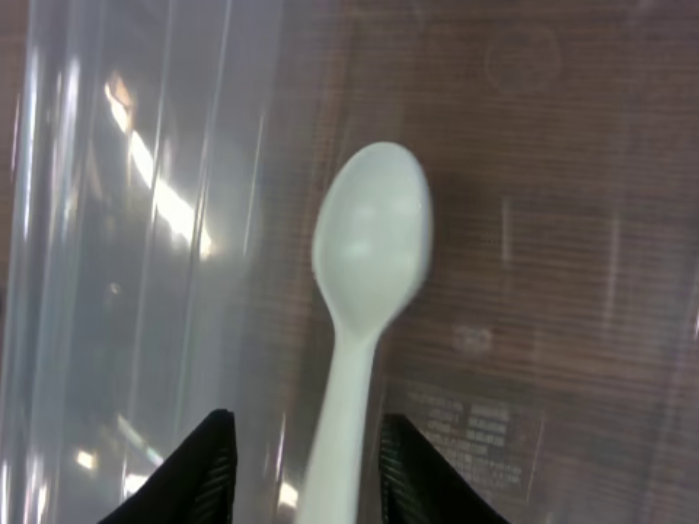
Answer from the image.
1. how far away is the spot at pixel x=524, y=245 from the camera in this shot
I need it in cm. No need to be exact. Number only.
15
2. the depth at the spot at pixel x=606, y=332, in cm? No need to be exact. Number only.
14
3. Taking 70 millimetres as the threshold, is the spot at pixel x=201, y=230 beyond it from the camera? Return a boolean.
True
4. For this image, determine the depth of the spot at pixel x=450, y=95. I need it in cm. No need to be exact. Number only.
15
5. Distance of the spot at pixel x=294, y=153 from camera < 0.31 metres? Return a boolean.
True
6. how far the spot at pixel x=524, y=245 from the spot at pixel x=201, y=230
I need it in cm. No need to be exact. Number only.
11
